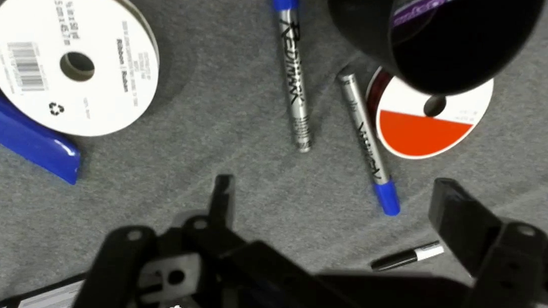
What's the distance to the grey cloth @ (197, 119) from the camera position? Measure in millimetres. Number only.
303
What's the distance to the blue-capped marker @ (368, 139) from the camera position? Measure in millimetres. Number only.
329
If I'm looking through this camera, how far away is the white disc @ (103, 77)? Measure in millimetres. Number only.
247
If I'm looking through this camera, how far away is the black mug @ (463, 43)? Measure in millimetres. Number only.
236
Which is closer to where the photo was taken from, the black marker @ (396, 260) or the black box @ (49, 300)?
black box
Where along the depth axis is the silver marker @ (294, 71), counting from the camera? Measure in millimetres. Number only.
286
